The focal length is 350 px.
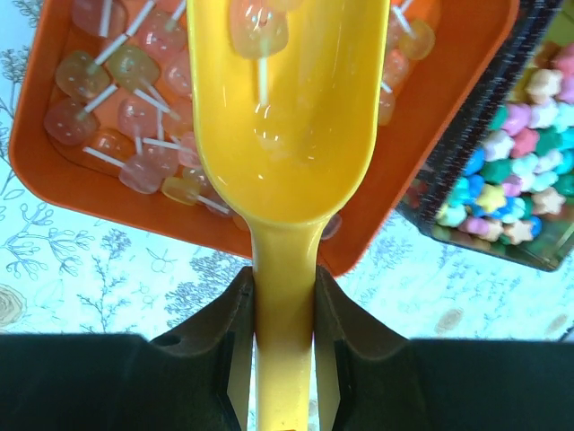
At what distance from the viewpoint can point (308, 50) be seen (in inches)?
4.34

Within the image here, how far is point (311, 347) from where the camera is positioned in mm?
127

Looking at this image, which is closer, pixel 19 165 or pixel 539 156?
pixel 19 165

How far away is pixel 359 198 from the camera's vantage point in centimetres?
23.7

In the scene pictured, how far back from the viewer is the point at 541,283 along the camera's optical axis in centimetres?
41.4

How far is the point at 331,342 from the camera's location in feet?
0.236

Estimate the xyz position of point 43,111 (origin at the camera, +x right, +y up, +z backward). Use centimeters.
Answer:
(-11.7, 5.2, -16.7)

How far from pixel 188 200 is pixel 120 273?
77 mm

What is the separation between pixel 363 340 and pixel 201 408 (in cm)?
3.2

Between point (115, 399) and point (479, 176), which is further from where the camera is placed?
point (479, 176)

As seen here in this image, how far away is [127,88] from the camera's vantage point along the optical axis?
0.178 m

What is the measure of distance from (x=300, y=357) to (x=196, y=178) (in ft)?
0.412

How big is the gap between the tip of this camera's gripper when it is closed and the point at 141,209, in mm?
85

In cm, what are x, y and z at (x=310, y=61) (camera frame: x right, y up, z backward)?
(0.7, 5.0, -11.1)

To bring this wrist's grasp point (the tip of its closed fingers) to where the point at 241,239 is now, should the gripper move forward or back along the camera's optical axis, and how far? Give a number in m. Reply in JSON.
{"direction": "forward", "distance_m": 0.060}

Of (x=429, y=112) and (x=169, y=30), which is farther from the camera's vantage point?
(x=429, y=112)

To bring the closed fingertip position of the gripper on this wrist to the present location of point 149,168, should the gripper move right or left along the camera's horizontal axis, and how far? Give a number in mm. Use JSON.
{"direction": "left", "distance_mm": 76}

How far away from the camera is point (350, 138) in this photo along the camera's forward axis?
115 millimetres

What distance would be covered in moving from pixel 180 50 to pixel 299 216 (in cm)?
12.5

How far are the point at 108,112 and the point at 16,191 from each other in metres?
0.071

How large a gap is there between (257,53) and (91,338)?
0.323 ft

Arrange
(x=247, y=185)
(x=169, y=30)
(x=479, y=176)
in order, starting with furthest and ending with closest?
(x=479, y=176) > (x=169, y=30) > (x=247, y=185)

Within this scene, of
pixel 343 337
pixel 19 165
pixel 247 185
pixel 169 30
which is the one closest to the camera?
pixel 343 337

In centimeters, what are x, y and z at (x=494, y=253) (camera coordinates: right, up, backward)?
(16.5, -2.7, -27.9)

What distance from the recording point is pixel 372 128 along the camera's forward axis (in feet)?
0.372

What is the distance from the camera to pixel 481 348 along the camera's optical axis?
0.033 m

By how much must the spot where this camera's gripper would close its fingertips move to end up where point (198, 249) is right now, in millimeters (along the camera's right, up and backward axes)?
(-61, -2, -98)
